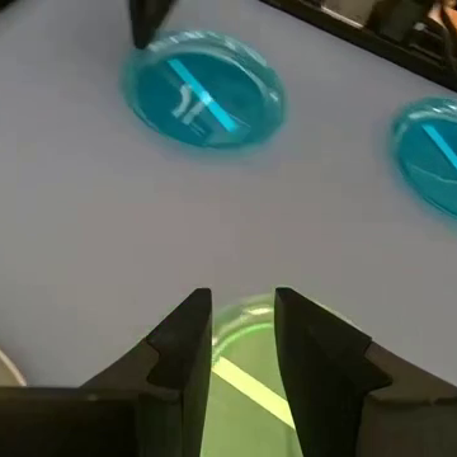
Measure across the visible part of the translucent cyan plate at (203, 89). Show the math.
Physical size ≈ 16.0 cm
Opposite edges: (125, 66), (283, 111)
Size in the image = √((283 − 125)² + (111 − 66)²) = 164 px
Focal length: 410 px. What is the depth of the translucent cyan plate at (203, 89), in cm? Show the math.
Distance = focal length × physical size ÷ size in the image = 410 × 16.0 ÷ 164 = 40.0 cm
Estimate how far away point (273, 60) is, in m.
0.443
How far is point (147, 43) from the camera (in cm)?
39.5
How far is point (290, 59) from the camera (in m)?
0.450
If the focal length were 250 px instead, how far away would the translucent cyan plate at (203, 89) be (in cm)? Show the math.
Distance = focal length × physical size ÷ size in the image = 250 × 16.0 ÷ 164 = 24.4 cm
